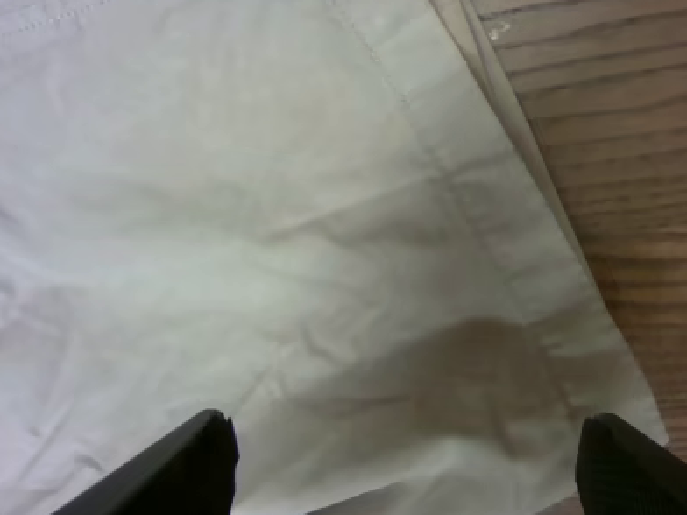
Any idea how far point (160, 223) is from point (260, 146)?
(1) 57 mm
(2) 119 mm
1
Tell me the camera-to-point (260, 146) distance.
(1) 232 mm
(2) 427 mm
1
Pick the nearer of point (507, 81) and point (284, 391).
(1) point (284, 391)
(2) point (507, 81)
2
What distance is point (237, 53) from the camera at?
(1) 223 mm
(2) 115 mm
1
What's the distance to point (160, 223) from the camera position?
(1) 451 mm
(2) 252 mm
2
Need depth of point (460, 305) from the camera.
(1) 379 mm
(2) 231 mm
2
